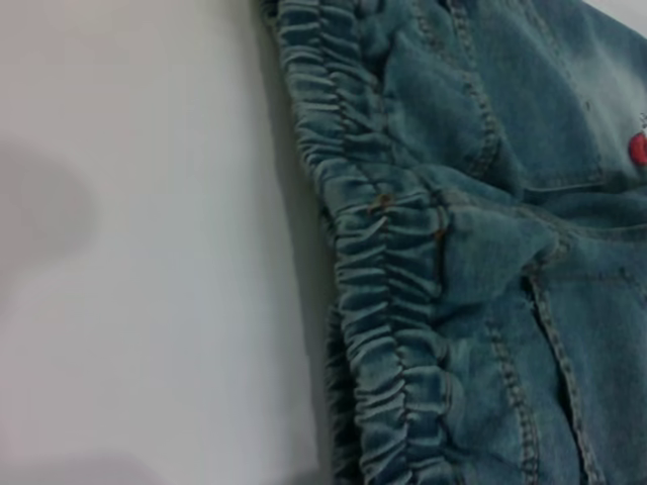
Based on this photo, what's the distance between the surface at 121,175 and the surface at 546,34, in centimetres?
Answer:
32.2 centimetres
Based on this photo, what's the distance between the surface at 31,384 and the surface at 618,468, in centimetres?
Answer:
25.6 centimetres
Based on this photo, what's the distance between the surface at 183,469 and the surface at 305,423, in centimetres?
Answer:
4.9 centimetres
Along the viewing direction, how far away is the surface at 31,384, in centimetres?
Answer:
17.6 centimetres
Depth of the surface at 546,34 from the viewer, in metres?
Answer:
0.416 metres
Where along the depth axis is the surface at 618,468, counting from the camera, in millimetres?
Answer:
289 millimetres
